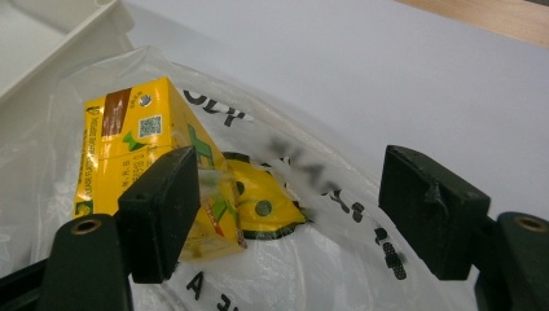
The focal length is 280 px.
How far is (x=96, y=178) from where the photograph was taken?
0.106m

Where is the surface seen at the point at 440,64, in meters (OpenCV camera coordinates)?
(0.140, -0.077, 0.235)

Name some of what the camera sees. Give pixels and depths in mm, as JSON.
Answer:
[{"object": "carton", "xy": [139, 147], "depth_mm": 110}]

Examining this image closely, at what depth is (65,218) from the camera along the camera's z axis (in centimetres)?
19.7

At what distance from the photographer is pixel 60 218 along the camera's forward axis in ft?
0.648

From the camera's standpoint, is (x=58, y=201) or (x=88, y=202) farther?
(x=58, y=201)

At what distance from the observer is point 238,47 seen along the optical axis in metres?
0.277

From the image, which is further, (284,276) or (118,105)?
(284,276)

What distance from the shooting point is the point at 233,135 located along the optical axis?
0.216 meters

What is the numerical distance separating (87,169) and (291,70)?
18.9 centimetres

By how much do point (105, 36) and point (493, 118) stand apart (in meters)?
0.299

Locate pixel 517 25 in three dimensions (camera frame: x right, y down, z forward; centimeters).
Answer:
(20.9, -11.2, 24.1)

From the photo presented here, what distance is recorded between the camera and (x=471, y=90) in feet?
0.722

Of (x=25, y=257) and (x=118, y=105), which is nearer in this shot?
(x=118, y=105)

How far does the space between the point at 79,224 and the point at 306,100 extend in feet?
0.653

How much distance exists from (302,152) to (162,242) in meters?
0.119

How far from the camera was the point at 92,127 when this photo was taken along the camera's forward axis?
0.118 meters

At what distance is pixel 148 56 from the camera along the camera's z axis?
6.73 inches
